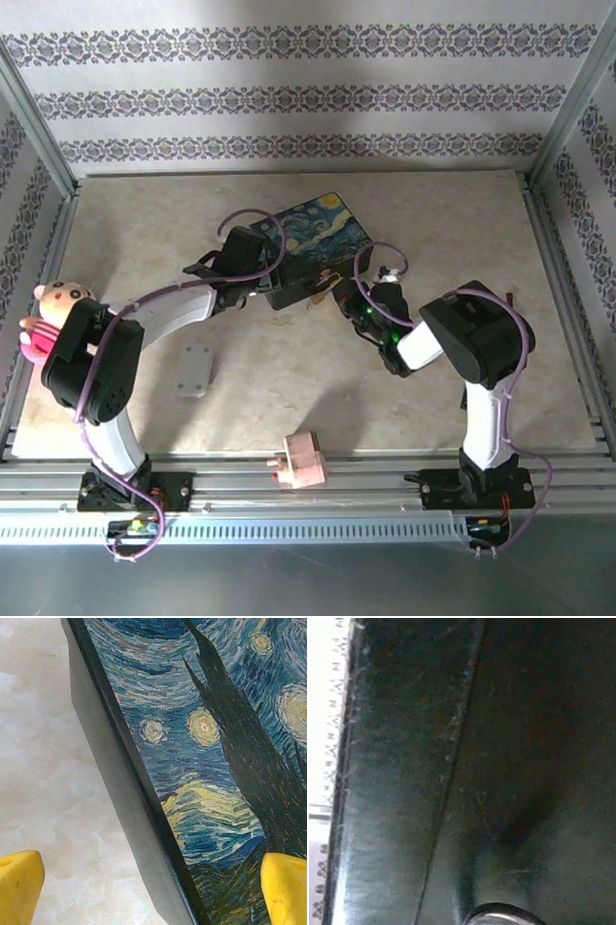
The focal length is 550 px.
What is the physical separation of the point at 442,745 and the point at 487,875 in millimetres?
26

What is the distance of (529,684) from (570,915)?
0.159ft

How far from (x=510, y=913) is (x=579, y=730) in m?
0.034

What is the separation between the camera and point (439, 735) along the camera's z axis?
7.6 cm

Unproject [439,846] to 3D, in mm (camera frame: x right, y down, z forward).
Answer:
(-3, 12, 87)

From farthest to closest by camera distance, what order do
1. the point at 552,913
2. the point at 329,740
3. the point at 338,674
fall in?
the point at 329,740, the point at 338,674, the point at 552,913

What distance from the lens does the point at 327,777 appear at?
2.497 ft

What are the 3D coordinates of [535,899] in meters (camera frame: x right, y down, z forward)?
(0.013, 0.023, 0.097)

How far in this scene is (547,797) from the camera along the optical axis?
0.086 meters

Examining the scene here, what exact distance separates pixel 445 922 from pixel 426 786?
0.094ft

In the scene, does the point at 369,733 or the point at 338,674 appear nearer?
the point at 369,733

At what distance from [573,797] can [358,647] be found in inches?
1.53

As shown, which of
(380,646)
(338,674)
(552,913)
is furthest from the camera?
(338,674)

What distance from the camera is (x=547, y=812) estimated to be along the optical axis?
3.43 inches

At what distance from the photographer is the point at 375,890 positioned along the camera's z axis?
0.089m

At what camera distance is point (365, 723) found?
0.242 feet

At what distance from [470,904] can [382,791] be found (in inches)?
1.10

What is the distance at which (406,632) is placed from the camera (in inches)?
2.68

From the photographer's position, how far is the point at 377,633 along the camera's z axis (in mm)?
68

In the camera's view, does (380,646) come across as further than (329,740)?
No

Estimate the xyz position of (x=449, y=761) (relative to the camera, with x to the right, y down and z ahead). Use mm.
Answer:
(-2, -1, 79)

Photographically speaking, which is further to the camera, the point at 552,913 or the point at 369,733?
the point at 552,913

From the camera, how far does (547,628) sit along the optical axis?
2.79 inches
